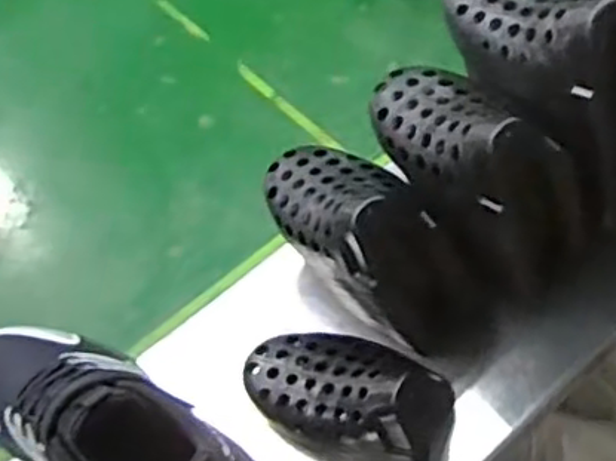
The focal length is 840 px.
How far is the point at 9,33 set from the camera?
0.930m

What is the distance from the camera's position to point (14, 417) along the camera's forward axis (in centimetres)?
55.3

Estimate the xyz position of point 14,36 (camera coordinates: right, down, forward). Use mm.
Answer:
(-300, -200, 927)

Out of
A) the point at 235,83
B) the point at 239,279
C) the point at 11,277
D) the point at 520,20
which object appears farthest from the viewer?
the point at 235,83

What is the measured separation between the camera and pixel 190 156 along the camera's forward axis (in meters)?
0.784

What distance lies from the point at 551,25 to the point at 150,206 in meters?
0.399

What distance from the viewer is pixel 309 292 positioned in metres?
0.670

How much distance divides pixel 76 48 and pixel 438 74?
473 millimetres

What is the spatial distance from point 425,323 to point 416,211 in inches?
3.72

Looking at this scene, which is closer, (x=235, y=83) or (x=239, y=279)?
(x=239, y=279)

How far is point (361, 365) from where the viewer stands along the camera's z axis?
0.550m

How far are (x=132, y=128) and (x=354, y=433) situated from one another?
0.419 metres

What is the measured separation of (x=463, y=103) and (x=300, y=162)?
4.81 inches

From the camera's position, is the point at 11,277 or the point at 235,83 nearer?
the point at 11,277

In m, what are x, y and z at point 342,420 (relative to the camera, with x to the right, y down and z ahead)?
(0.022, 0.120, 0.525)

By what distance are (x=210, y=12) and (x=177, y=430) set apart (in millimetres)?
521

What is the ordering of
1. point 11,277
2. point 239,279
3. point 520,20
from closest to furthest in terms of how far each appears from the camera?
point 520,20 → point 239,279 → point 11,277

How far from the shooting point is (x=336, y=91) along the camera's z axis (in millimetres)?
815

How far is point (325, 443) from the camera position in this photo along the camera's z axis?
54.0 centimetres

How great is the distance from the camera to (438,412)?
1.804 ft

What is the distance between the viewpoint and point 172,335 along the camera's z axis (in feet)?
2.133

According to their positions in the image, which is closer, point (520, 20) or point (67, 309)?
point (520, 20)

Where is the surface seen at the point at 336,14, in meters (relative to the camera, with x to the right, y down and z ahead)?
(0.031, -0.220, 0.873)
